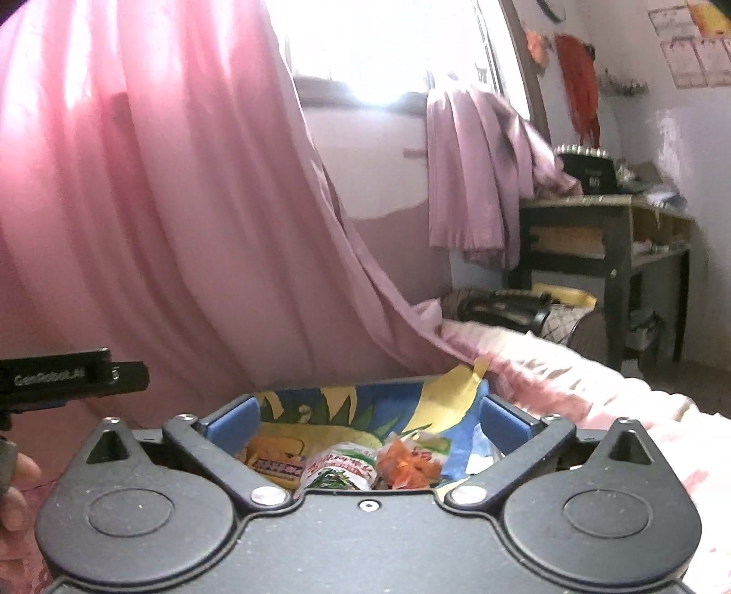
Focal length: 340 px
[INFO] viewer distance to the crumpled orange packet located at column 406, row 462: 28 centimeters
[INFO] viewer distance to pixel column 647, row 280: 135 centimeters
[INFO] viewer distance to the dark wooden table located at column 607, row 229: 60 centimeters
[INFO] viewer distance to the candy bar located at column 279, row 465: 36 centimeters
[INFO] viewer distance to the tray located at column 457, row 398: 45 centimeters
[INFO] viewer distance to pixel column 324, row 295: 53 centimeters
